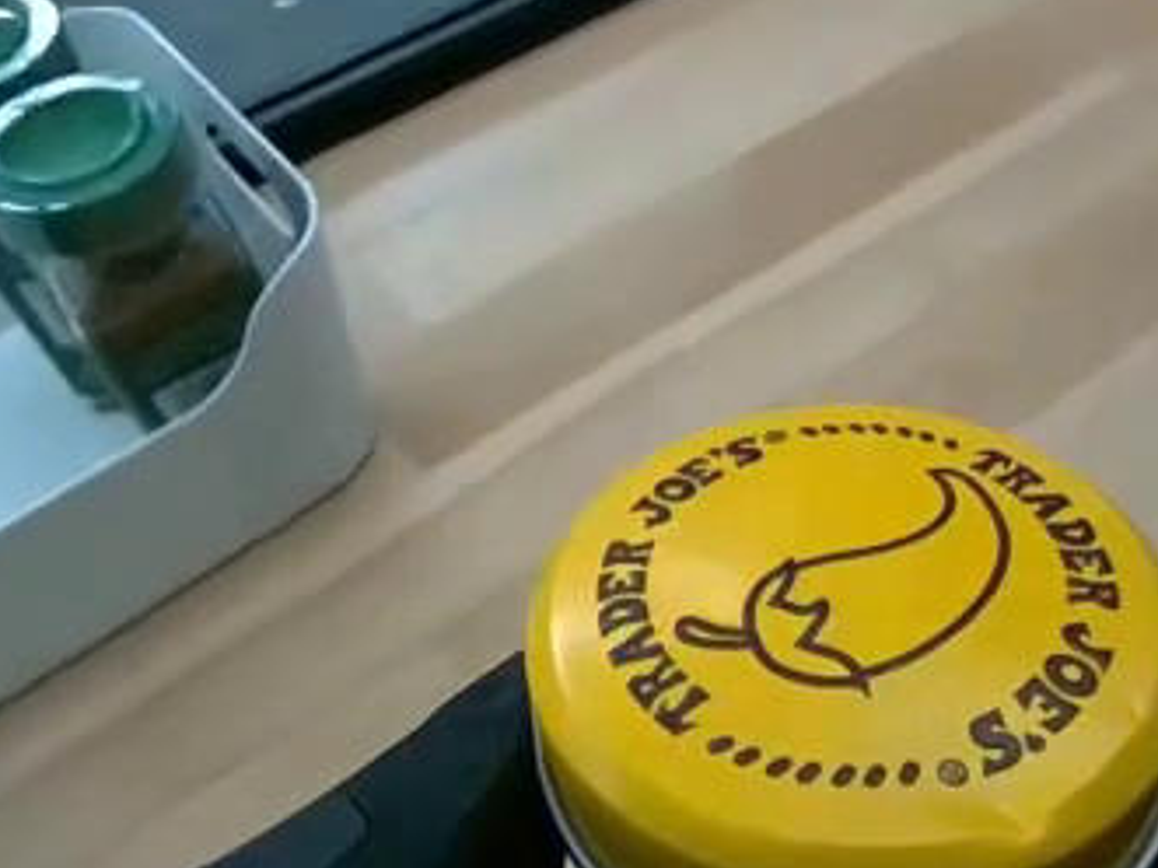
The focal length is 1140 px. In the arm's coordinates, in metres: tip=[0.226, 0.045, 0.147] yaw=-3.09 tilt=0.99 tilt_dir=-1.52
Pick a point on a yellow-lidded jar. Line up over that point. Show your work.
Yellow-lidded jar: pixel (858, 656)
Where the gripper would land: (796, 706)
Offset right in the picture ≈ 0.001 m
Offset up in the picture ≈ -0.011 m (as if seen from straight overhead; perspective puts the point's pixel above the landing spot)
Picture right, in the arm's axes = (cos(yaw), sin(yaw)) = (cos(-3.09), sin(-3.09)) = (-0.999, -0.052)
Picture up, in the arm's axes = (-sin(yaw), cos(yaw)) = (0.052, -0.999)
Move = offset right × picture right + offset up × picture up = 0.001 × (-0.999, -0.052) + (-0.011) × (0.052, -0.999) = (-0.002, 0.011) m
New position = tip + move = (0.226, 0.045) + (-0.002, 0.011) = (0.224, 0.056) m
Length of the move = √((-0.002)² + 0.011²) = 0.011 m
Lined up to begin with (within 0.02 m)? 0.011 < 0.02, so yes
